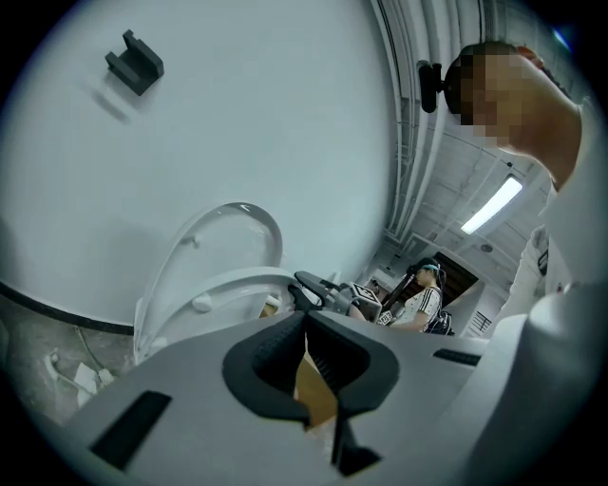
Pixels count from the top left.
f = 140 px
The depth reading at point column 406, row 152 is 1.3 meters.
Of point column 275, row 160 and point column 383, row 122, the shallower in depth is point column 275, row 160.
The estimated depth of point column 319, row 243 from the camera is 1.2 meters.
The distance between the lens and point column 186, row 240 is 0.3 meters.
